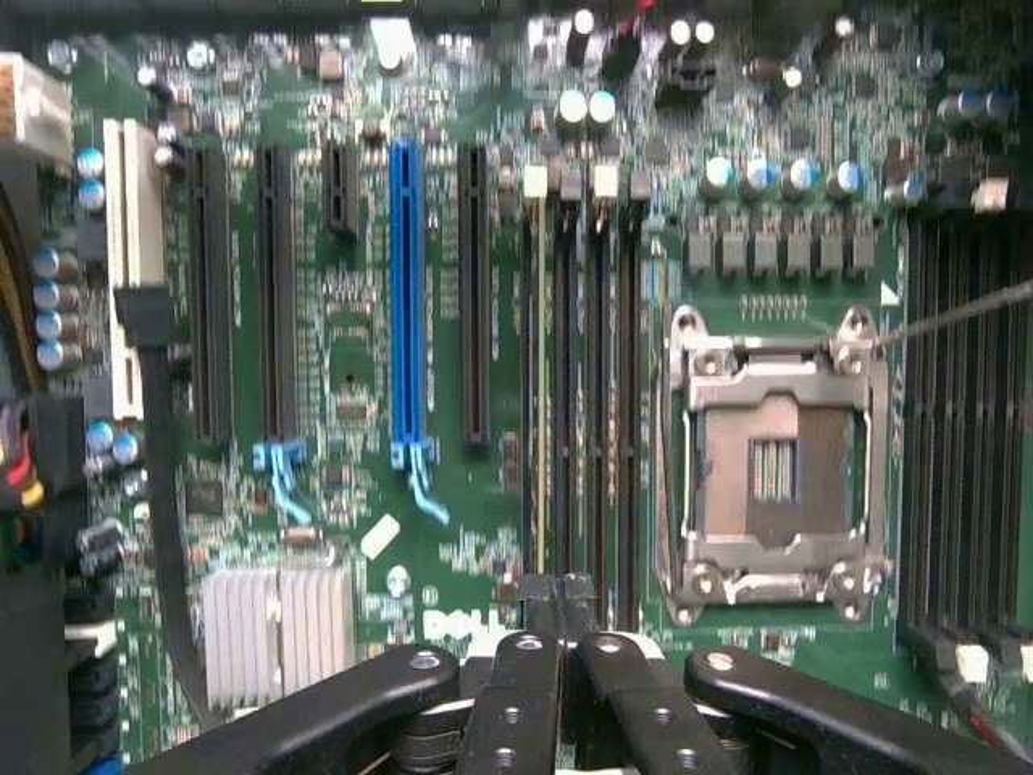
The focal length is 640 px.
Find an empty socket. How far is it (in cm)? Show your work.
Position in the image: (775, 469)
Edge pixels: (773, 338), (773, 601)
Span in the image = 601 - 338 = 263 px
Actual span: about 8.4 cm
Distance from the camera = focal length * actual span / span in the image = 640 * 8.4 / 263 = 20.4 cm
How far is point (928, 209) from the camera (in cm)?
19.3
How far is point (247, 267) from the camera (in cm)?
19.9
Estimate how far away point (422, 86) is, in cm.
19.7
